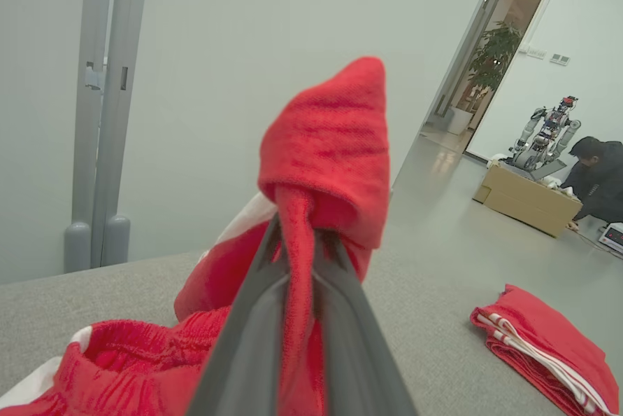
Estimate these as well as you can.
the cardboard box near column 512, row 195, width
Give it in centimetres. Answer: 27.5
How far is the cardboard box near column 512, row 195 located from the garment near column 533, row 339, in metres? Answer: 2.314
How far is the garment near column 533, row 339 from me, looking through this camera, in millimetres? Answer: 382
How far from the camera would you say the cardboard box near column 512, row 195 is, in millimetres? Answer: 2320
